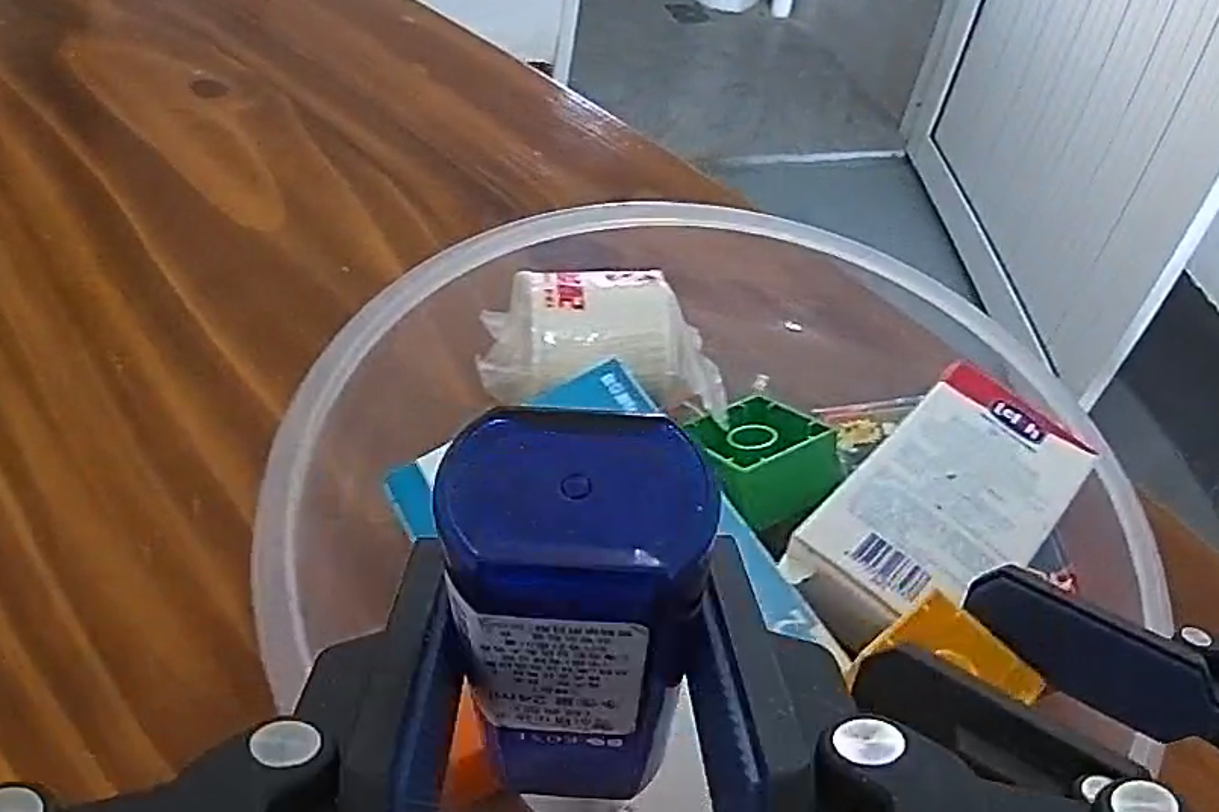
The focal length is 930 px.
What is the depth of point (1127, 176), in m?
1.110
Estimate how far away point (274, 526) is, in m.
0.189
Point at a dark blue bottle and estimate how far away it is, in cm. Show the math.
Position in the image: (576, 521)
Opposite edges: (453, 604), (698, 604)
Apparent size = 698 - 453 = 245 px
Physical size ≈ 2.5 cm
Depth = focal length * physical size / apparent size = 930 * 2.5 / 245 = 9.5 cm
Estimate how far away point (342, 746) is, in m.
0.080
